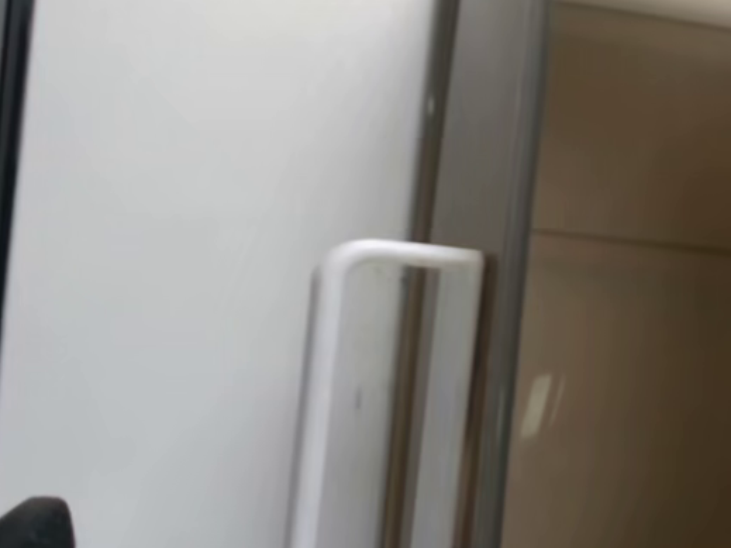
- Let me know the depth of the white drawer handle at <372, 421>.
[A] 51.9 cm [B] 25.3 cm [C] 106.7 cm
- [B] 25.3 cm
- How far off is the spot at pixel <76, 76> from the spot at pixel <33, 334>?
[A] 3.3 cm [B] 7.1 cm [C] 15.2 cm [D] 1.5 cm
- [B] 7.1 cm
- Find the distance between the spot at pixel <289, 264> and the camera.
[A] 54.2 cm [B] 11.5 cm [C] 25.0 cm
- [C] 25.0 cm
